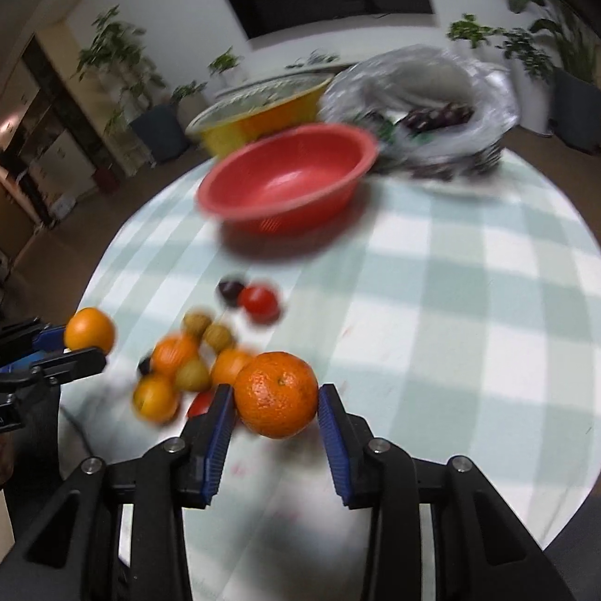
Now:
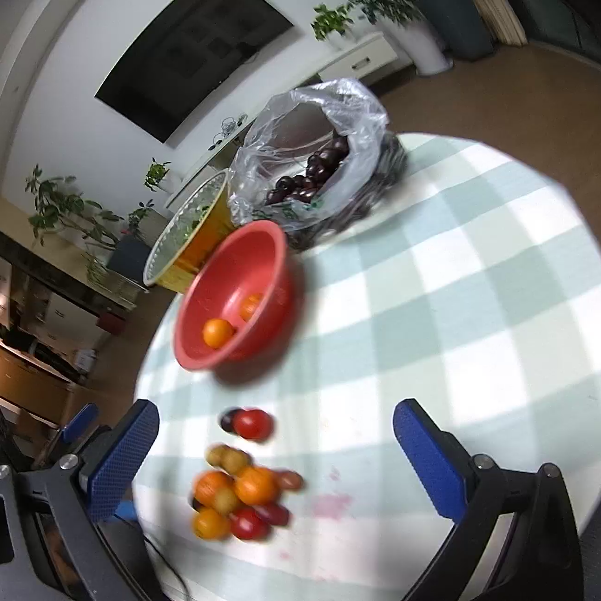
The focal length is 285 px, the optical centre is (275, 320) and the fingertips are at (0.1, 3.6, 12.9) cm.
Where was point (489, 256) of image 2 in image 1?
[545, 273]
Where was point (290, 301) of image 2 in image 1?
[347, 206]
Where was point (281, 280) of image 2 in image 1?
[352, 183]
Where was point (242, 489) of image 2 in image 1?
[218, 366]
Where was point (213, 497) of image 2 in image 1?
[175, 365]
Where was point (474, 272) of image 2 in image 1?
[530, 276]
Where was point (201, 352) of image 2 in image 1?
[229, 204]
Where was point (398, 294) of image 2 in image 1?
[460, 253]
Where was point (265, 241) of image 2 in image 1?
[344, 146]
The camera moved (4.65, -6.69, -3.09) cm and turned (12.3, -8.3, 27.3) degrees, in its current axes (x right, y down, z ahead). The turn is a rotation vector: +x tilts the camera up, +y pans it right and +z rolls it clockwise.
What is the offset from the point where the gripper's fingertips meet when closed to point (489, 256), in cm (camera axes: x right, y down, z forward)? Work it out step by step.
Same point in image 1: (545, 273)
Lens distortion: too large to triangulate
Depth by eye: about 17.3 cm
Right of the camera: about 16.8 cm
Down from the camera: about -5.0 cm
From the fingertips = (right, down, depth) - fingertips = (16.8, -5.0, 17.3) - (0.1, 3.6, 12.9) = (16.7, -8.6, 4.4) cm
Would closing now pinch that exact spot? no
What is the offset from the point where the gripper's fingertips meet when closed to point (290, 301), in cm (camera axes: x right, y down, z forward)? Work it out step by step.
Same point in image 1: (347, 206)
Lens distortion: too large to triangulate
Depth by eye: about 28.8 cm
Right of the camera = (x - centre x) * depth / focal length = (290 - 275) * 28.8 / 285 = 1.5 cm
Down from the camera = (y - centre y) * depth / focal length = (301 - 320) * 28.8 / 285 = -1.9 cm
From the fingertips = (right, down, depth) - fingertips = (1.5, -1.9, 28.8) - (0.1, 3.6, 12.9) = (1.4, -5.5, 15.9) cm
Would closing now pinch that exact spot? no
